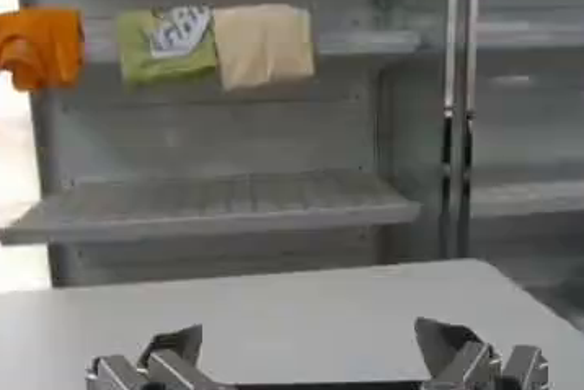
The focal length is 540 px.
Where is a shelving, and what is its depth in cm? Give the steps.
Position in the image: (323, 198)
Opposite edges: (24, 216), (400, 196)
Span in pixels = sqrt((400 - 24)**2 + (216 - 196)**2) = 377 px
Real span ~ 86.5 cm
Depth = focal length * real span / span in pixels = 540 * 86.5 / 377 = 123.9 cm
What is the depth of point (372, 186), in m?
1.370
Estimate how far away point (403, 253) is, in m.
1.374
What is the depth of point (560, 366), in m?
0.425
